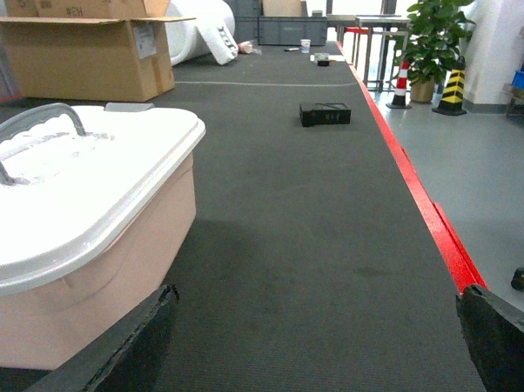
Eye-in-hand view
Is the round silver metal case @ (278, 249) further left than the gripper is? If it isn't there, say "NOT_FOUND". NOT_FOUND
Where in the image do you see any box, and how far from the camera (in cm)? If it isn't there, say "NOT_FOUND". (97, 269), 25.7 cm
